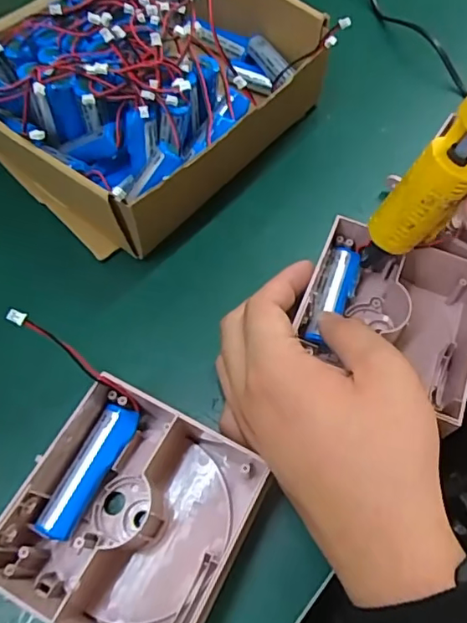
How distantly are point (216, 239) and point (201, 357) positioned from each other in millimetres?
86

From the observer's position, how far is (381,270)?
13.70 inches

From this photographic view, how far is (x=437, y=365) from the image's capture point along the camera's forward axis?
1.061ft

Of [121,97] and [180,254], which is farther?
[180,254]

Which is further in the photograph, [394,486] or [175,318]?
[175,318]

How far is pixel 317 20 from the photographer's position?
364 mm

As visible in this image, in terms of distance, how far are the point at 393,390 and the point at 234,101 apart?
233 millimetres

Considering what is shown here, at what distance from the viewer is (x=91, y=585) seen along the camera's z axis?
28.6 centimetres

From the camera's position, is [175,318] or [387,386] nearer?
[387,386]

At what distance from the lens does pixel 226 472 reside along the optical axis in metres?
0.30

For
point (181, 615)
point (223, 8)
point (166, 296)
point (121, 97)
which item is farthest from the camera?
point (223, 8)

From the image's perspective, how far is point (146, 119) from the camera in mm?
332

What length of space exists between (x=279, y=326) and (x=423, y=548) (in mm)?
114

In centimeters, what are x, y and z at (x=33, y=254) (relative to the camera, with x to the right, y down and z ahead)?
(-13.3, -4.0, 37.2)

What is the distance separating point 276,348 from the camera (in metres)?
0.26

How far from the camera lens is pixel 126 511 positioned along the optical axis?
29.8 centimetres

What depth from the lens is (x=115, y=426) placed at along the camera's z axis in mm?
300

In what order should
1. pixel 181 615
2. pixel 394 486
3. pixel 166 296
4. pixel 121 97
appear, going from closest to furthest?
1. pixel 394 486
2. pixel 181 615
3. pixel 121 97
4. pixel 166 296

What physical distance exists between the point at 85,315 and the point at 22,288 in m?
0.05

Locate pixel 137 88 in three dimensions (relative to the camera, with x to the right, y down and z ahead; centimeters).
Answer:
(-5.8, -13.8, 32.5)

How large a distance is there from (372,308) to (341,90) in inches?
7.86

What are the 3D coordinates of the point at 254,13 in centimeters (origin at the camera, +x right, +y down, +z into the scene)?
(1.6, -23.7, 40.5)

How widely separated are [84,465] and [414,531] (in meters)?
0.17
